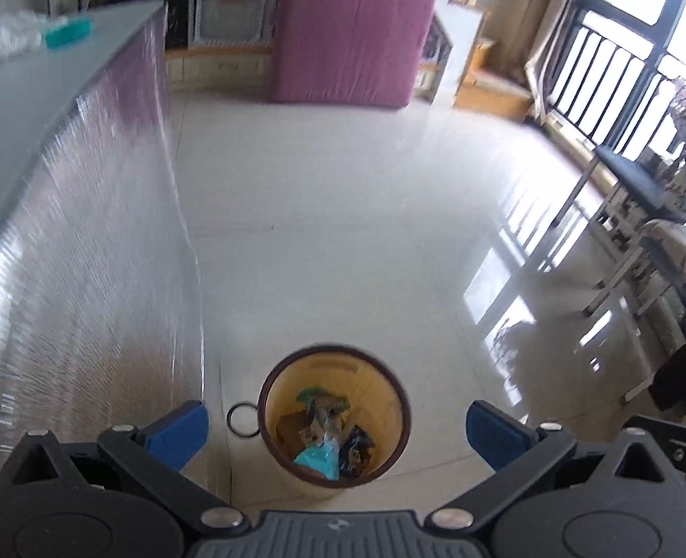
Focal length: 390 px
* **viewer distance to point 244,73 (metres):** 1.85
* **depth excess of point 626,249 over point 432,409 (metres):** 0.64
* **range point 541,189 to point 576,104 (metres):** 1.03
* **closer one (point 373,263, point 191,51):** point 373,263
